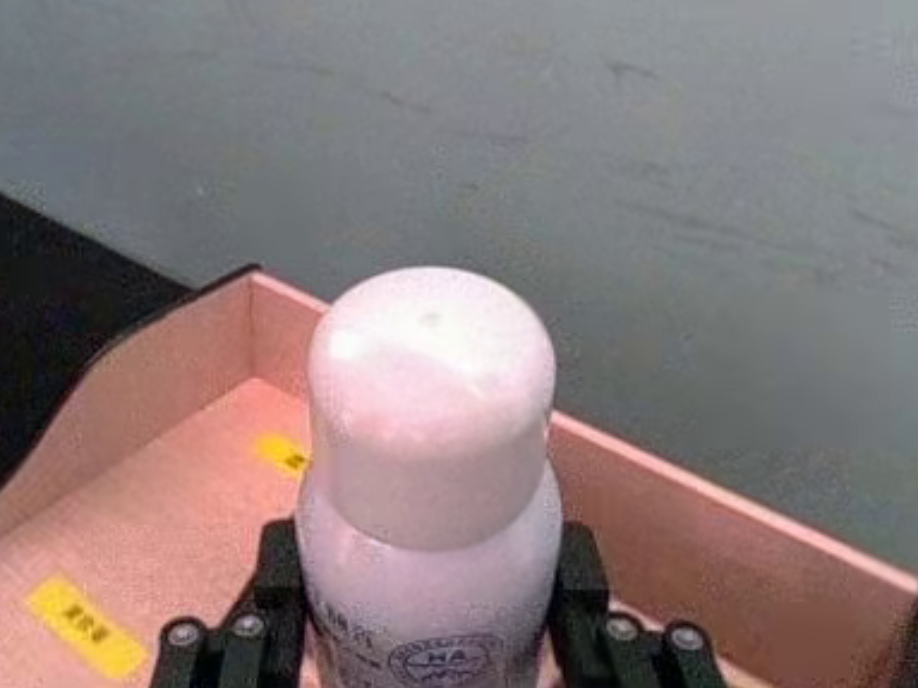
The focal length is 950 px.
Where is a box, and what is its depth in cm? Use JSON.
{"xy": [10, 634], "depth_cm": 30.7}
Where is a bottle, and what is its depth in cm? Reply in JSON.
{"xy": [430, 497], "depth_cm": 11.8}
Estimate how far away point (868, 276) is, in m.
0.366
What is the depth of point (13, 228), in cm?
72.1
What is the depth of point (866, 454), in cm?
39.5
